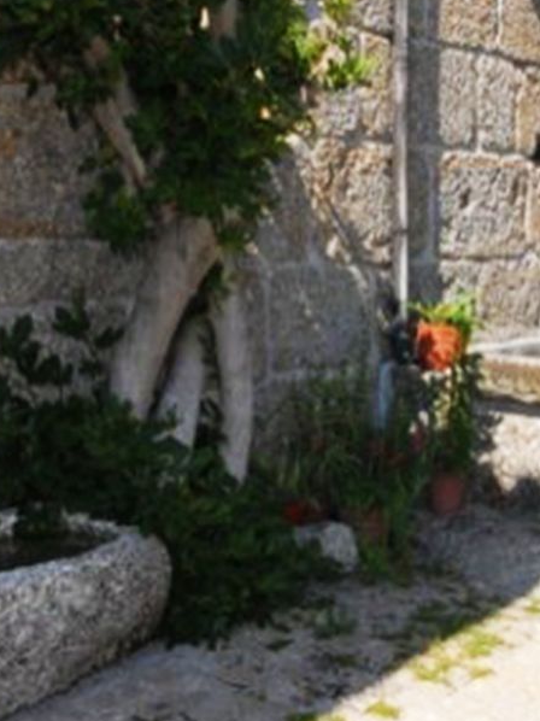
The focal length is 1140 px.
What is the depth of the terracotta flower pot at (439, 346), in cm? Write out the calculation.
Edge pixels: (438, 321), (438, 372)
True size ≈ 19.8 cm
Apparent size = 372 - 321 = 51 px
Distance = focal length · true size / apparent size = 1140 · 19.8 / 51 = 442.6 cm
